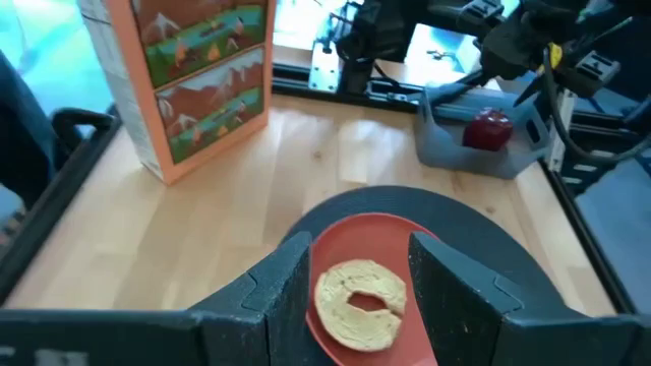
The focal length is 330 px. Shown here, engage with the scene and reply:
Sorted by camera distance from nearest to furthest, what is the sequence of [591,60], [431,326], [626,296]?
[431,326] → [591,60] → [626,296]

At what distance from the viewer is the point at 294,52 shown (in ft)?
2.303

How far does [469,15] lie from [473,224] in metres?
0.282

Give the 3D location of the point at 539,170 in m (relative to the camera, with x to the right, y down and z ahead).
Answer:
(0.383, -0.029, 0.592)

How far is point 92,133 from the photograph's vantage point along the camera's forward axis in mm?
469

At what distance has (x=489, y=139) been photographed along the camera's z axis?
52.3 centimetres

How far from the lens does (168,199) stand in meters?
0.436

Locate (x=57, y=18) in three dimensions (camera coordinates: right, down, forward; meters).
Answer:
(-1.779, -1.100, 2.139)

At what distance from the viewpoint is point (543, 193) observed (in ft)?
1.818

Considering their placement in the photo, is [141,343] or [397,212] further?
[397,212]

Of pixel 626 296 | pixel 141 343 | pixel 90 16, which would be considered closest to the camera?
pixel 141 343

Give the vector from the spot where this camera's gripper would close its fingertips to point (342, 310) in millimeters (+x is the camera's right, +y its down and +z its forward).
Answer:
(5, 114, 241)

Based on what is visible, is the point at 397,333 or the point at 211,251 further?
the point at 211,251

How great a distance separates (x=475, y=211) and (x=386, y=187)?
14.2 cm

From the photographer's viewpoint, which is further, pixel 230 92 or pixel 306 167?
pixel 306 167

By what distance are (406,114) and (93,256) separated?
54.1 centimetres

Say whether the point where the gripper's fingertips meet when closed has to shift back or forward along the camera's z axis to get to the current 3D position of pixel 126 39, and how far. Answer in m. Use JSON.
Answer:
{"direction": "forward", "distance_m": 0.180}

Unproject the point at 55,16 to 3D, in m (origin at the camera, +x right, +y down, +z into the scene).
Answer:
(-1.796, -1.115, 2.144)

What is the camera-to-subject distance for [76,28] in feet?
6.883

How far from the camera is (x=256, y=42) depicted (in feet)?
1.399

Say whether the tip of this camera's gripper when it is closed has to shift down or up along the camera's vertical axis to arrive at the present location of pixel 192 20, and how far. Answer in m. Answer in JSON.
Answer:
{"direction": "up", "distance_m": 0.187}

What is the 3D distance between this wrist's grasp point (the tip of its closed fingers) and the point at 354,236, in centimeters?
31.5

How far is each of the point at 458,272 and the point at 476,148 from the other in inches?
18.98

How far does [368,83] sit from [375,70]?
6.9cm

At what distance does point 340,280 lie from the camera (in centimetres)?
37.1

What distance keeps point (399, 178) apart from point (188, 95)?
12.77 inches

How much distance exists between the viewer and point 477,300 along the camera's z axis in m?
0.065
